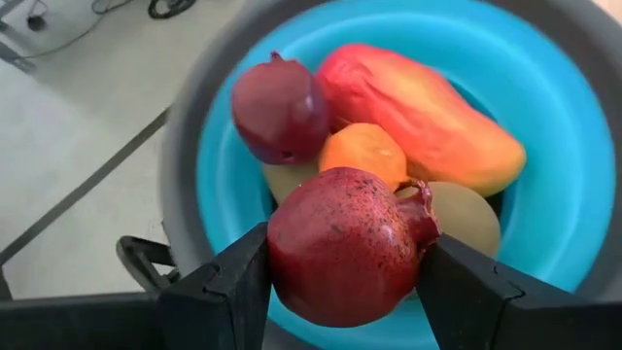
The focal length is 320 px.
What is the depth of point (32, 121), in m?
1.840
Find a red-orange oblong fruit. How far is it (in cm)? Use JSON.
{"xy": [418, 111], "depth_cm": 14.9}
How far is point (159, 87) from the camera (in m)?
1.695
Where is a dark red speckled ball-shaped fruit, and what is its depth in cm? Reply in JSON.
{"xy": [346, 247], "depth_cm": 8.1}
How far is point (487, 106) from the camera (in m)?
0.169
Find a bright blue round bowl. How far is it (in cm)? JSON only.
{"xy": [554, 194], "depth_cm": 13.5}
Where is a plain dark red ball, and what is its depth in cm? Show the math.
Location: (280, 110)
Edges: (251, 69), (314, 156)
Size in pixels = √((314 − 251)² + (156 − 69)²) = 107 px
Actual size ≈ 4.7 cm
Distance from the camera = focal length × actual size / size in pixels = 320 × 4.7 / 107 = 14.1 cm
